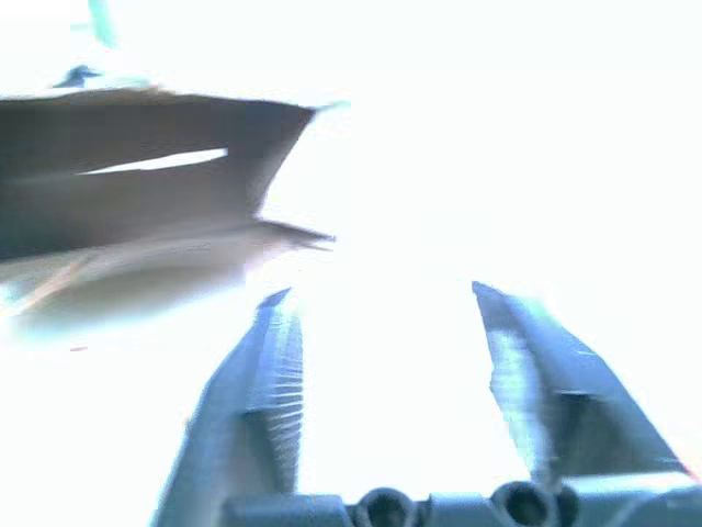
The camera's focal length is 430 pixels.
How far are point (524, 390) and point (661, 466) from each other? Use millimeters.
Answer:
20 mm
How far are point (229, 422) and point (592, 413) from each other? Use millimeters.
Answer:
55 mm
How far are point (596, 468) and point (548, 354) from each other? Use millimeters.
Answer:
18 mm
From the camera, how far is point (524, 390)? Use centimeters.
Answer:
7.4 cm
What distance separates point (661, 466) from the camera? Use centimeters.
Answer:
6.1 cm
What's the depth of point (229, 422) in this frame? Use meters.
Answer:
0.066 m
